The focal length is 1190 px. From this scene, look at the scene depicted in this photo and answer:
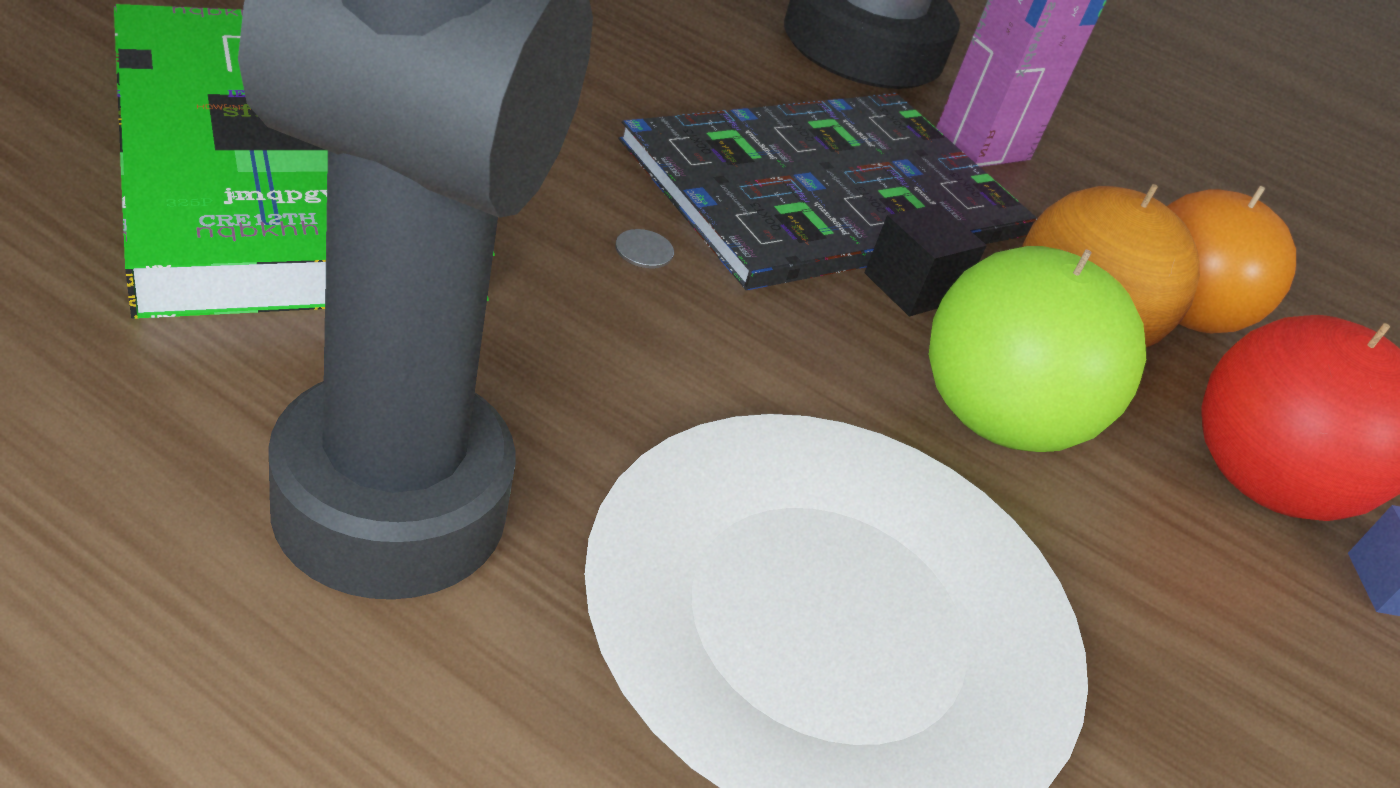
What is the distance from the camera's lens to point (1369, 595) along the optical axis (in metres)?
0.462

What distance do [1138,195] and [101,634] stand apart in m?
0.428

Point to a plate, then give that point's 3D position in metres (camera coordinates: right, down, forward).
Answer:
[831,614], at (0.043, 0.072, 0.390)

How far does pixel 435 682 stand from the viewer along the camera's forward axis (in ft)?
1.128

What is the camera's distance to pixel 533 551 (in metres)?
0.387

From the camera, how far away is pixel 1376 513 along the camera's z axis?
502mm

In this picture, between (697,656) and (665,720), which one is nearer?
(665,720)

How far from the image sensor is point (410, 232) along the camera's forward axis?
284 mm

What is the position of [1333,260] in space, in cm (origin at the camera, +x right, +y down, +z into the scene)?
(35.3, -7.4, 66.1)

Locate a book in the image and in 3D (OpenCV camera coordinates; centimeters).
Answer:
(813, 182), at (5.5, -10.3, 57.6)

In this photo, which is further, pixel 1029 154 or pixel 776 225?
pixel 1029 154

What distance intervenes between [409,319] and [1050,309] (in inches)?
9.38

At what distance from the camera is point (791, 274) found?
526mm

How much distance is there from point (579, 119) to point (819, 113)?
0.130 metres

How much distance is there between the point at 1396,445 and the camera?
1.432ft

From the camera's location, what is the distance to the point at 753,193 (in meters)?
0.557

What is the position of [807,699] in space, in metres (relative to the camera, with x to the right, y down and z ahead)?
(0.033, 0.094, 0.364)

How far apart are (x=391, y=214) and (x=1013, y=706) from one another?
0.238 m

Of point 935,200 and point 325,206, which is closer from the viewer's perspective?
point 325,206
